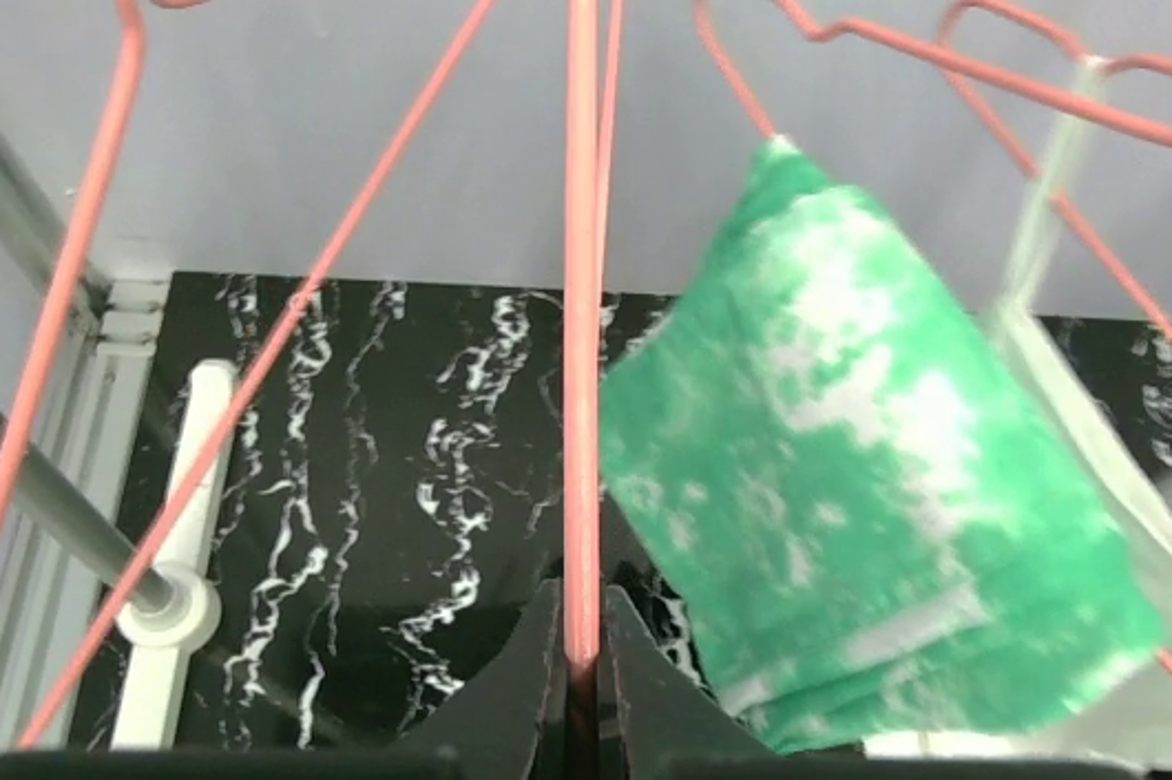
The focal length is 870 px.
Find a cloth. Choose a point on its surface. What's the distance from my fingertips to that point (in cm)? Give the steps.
Where the fingertips would meet: pixel (591, 606), depth ≈ 14.9 cm
Cloth: pixel (892, 553), depth ≈ 32.6 cm
Forward = object depth - fingertip depth = 32.6 - 14.9 = 17.7 cm
Right of the fingertips ≈ 11.2 cm
Down from the fingertips ≈ 0.3 cm
Total distance = √(forward² + right² + down²) = √(17.7² + 11.2² + 0.3²) = 20.9 cm
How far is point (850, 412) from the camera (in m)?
0.32
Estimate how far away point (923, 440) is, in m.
0.30
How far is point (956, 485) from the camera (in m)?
0.30
